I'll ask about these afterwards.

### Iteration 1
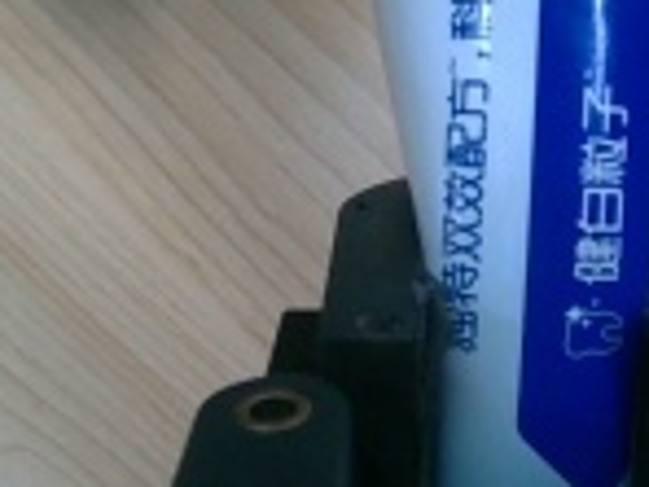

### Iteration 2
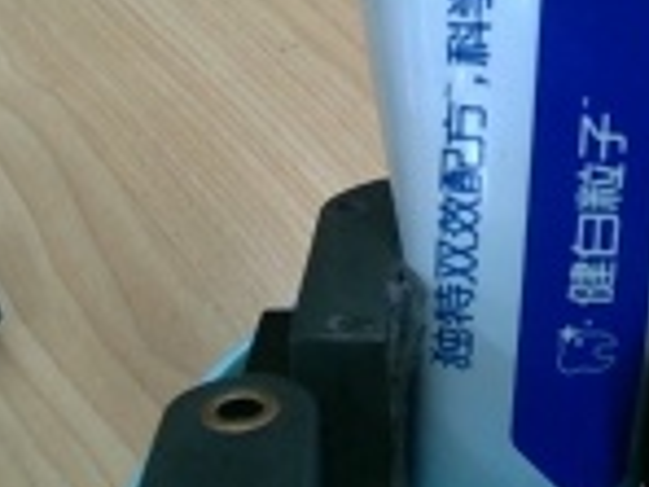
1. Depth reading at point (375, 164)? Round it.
About 27 centimeters.
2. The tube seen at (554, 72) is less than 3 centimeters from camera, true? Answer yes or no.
No.
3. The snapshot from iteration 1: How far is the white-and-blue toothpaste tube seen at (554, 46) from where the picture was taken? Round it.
About 7 centimeters.
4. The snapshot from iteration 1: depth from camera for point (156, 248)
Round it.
About 21 centimeters.
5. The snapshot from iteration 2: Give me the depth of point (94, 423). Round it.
About 24 centimeters.
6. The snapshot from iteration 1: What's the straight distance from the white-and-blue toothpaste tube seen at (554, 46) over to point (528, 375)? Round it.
About 3 centimeters.
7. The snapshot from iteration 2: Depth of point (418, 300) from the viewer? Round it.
About 8 centimeters.
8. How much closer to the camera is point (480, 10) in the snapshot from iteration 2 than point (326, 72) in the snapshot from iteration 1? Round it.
15 centimeters.
